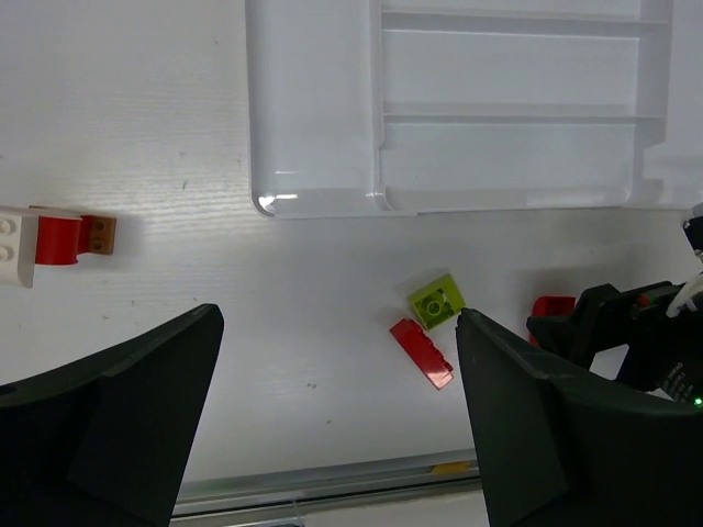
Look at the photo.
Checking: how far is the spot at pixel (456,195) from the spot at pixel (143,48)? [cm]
Roughly 29.3 cm.

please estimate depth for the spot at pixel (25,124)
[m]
Roughly 0.341 m.

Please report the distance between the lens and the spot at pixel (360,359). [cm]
Roughly 40.7 cm.

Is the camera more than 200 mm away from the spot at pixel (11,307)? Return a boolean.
True

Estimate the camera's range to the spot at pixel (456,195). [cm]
Roughly 39.8 cm.

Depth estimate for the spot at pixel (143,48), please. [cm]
Roughly 34.7 cm.

